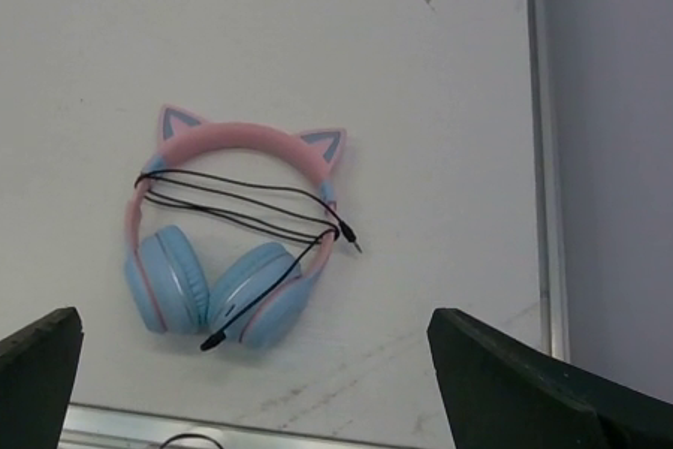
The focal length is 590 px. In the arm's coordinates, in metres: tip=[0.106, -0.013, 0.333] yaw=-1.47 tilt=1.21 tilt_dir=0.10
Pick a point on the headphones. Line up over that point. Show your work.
Headphones: at (257, 300)
Where the gripper would land: (259, 408)
Error right in the image: about 0.000 m
Error up in the image: about 0.069 m
Image right, in the arm's axes = (cos(yaw), sin(yaw)) = (cos(-1.47), sin(-1.47)) = (0.101, -0.995)
Image up, in the arm's axes = (-sin(yaw), cos(yaw)) = (0.995, 0.101)
Move = error right * image right + error up * image up = 0.000 * (0.101, -0.995) + 0.069 * (0.995, 0.101) = (0.069, 0.007) m
Target = tip + move = (0.106, -0.013) + (0.069, 0.007) = (0.175, -0.006) m
Length of the move = sqrt(0.069^2 + 0.007^2) = 0.069 m
Already lined up (within 0.02 m)? 0.069 >= 0.02, so no
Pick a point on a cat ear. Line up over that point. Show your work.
Cat ear: at (328, 142)
Where the gripper would land: (259, 408)
Error right in the image: about 0.065 m
Error up in the image: about 0.227 m
Image right, in the arm's axes = (cos(yaw), sin(yaw)) = (cos(-1.47), sin(-1.47)) = (0.101, -0.995)
Image up, in the arm's axes = (-sin(yaw), cos(yaw)) = (0.995, 0.101)
Move = error right * image right + error up * image up = 0.065 * (0.101, -0.995) + 0.227 * (0.995, 0.101) = (0.232, -0.042) m
Target = tip + move = (0.106, -0.013) + (0.232, -0.042) = (0.338, -0.055) m
Length of the move = sqrt(0.232^2 + (-0.042)^2) = 0.236 m
Already lined up (within 0.02 m)? 0.236 >= 0.02, so no
